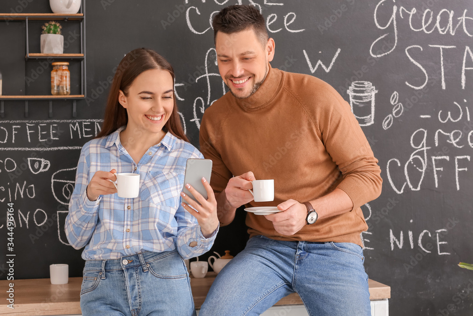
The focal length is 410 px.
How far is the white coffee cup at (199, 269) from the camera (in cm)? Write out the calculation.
Edge pixels: (190, 269), (208, 269)
Physical size ≈ 9.3 cm
Apparent size = 208 − 190 = 18 px
Distance = focal length × physical size / apparent size = 410 × 9.3 / 18 = 211.8 cm
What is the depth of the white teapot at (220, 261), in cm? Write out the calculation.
Edge pixels: (228, 250), (211, 267)
Physical size ≈ 13.0 cm
Apparent size = √((228 − 211)² + (267 − 250)²) = 24 px
Distance = focal length × physical size / apparent size = 410 × 13.0 / 24 = 222.1 cm
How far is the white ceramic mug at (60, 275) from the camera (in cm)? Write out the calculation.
Edge pixels: (59, 263), (59, 284)
Physical size ≈ 10.4 cm
Apparent size = 284 − 263 = 21 px
Distance = focal length × physical size / apparent size = 410 × 10.4 / 21 = 203.0 cm
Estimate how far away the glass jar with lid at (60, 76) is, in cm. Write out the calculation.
Edge pixels: (60, 61), (60, 95)
Physical size ≈ 17.2 cm
Apparent size = 95 − 61 = 34 px
Distance = focal length × physical size / apparent size = 410 × 17.2 / 34 = 207.4 cm
